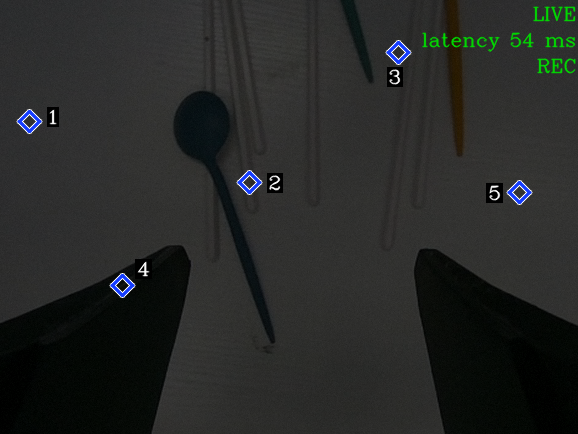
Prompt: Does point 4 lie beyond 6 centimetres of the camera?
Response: Yep.

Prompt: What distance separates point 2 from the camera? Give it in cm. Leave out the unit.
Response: 32.3

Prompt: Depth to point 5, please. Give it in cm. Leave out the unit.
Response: 32.4

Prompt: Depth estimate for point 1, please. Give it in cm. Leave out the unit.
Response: 32.4

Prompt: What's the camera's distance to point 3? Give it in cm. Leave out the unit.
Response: 31.7

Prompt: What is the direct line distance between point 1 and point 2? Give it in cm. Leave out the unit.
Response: 15.1

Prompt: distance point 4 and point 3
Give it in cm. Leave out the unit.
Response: 26.6

